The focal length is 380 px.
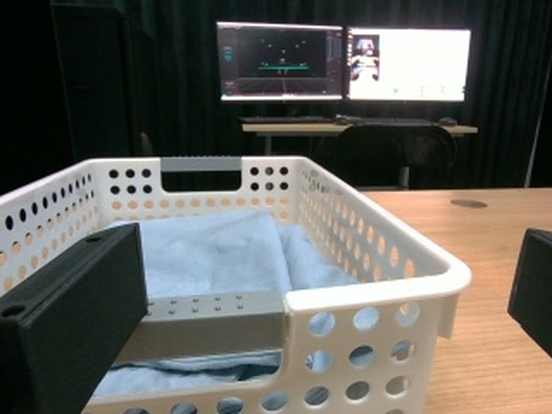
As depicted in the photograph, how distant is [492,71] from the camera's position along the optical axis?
2.19 meters

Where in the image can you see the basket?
(371, 285)

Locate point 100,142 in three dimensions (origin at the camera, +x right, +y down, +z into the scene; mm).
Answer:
(-672, -249, 1458)

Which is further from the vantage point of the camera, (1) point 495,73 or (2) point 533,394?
(1) point 495,73

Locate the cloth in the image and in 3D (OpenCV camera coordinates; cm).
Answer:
(216, 250), at (-3.8, 2.8, 24.0)

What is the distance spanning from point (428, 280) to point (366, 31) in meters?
1.93

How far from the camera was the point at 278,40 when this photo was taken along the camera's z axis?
1760 mm

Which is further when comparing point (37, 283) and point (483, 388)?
point (483, 388)

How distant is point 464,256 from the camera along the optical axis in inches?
13.38

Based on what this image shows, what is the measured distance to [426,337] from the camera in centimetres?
12.9

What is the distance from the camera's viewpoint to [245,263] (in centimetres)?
22.2

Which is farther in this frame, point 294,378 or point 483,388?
point 483,388

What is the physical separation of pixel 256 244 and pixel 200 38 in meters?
2.02

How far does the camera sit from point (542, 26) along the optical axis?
2.15m

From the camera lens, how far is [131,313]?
82 millimetres

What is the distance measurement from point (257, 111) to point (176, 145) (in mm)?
491

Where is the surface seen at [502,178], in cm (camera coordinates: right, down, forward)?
(146.2, -18.3, 235.3)

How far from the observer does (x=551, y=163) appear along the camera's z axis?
2269 millimetres

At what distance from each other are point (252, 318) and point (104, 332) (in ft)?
0.15
